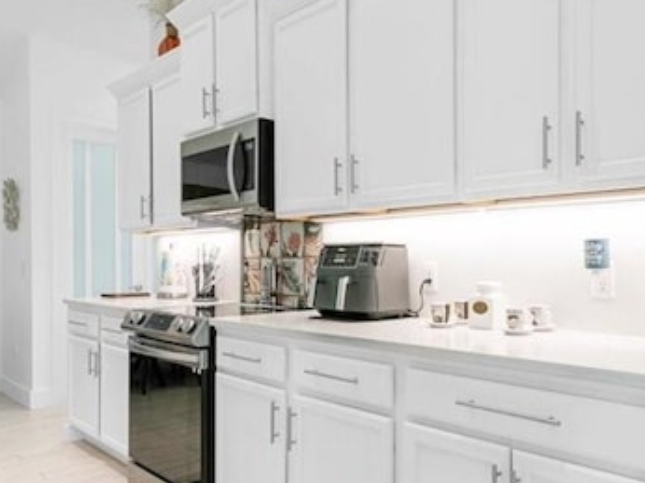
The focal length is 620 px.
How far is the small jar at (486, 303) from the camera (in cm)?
221.1
